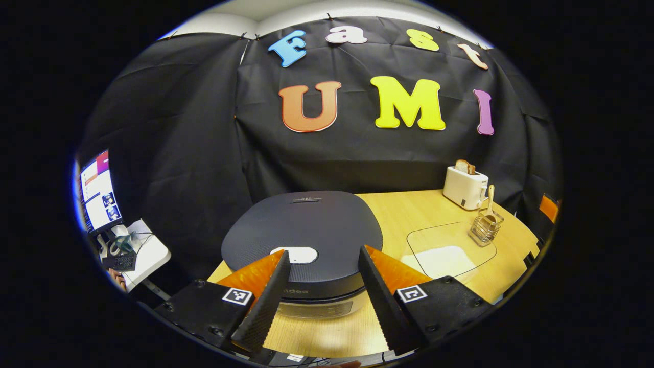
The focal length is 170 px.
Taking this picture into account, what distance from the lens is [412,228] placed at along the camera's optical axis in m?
0.441

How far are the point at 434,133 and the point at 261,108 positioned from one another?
85.2 centimetres

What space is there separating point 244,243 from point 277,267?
0.287 ft

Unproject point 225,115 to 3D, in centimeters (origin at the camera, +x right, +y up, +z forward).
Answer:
(-54.2, 43.0, 67.2)

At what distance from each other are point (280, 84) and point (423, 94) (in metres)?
0.695

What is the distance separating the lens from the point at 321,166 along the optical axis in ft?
2.461

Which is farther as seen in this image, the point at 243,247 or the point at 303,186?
the point at 303,186

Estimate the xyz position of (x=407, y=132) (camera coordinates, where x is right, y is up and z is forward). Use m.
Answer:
(0.365, 0.272, 0.625)

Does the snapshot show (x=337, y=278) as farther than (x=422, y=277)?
Yes

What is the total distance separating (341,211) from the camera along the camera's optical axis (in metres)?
0.238

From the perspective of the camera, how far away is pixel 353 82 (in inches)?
23.55

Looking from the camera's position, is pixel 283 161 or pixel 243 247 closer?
pixel 243 247

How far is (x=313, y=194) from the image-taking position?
1.023 feet

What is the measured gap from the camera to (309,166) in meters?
0.762

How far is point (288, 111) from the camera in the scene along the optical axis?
68.6cm

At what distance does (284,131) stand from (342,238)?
682 mm

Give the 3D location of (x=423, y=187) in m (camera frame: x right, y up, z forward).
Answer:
(0.501, -0.014, 0.728)

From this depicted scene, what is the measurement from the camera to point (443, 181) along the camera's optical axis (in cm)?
68.2

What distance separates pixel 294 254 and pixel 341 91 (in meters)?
0.752

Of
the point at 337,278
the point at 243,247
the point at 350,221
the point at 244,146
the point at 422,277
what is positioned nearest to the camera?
the point at 422,277

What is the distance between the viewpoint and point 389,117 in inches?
24.42

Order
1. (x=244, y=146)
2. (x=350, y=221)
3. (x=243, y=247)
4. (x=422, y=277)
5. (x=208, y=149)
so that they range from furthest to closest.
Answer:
1. (x=244, y=146)
2. (x=208, y=149)
3. (x=350, y=221)
4. (x=243, y=247)
5. (x=422, y=277)

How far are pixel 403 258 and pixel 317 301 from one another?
0.285 meters
